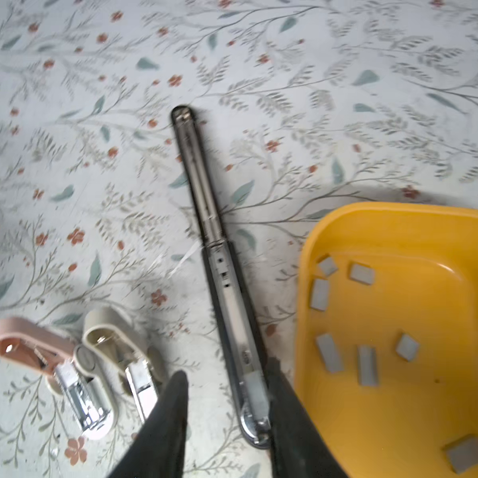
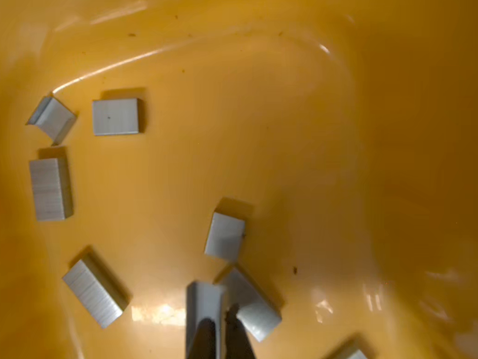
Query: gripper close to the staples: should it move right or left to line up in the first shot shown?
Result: right
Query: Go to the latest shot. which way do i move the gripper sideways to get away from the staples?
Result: right
